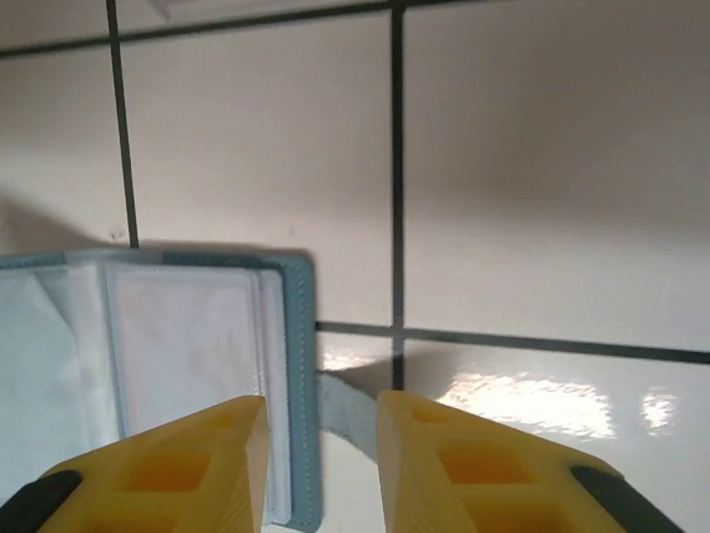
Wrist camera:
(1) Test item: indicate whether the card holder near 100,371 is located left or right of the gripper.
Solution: left
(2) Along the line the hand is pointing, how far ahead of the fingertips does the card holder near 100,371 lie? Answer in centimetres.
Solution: approx. 8.8 cm
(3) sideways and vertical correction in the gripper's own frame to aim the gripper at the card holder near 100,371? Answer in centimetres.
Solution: left 8.8 cm, down 6.6 cm
